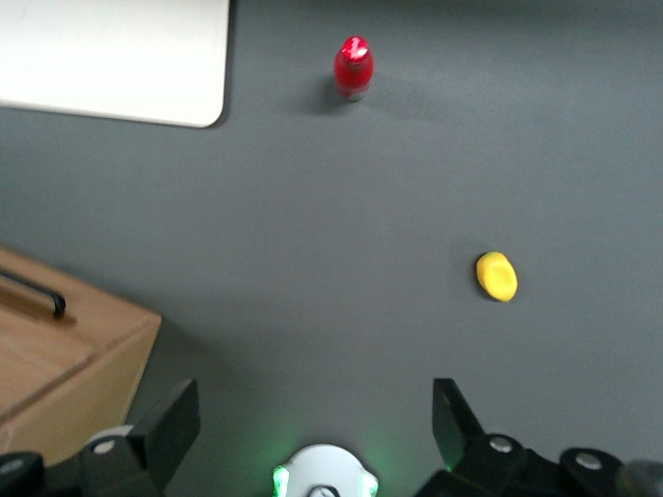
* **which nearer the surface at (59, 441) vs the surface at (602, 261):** The surface at (59, 441).
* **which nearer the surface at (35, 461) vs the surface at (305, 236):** The surface at (35, 461).
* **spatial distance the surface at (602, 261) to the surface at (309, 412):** 57 centimetres.
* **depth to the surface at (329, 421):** 72 centimetres.
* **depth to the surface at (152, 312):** 69 centimetres.
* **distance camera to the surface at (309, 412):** 72 centimetres.
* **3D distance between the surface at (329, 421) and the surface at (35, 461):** 69 centimetres.
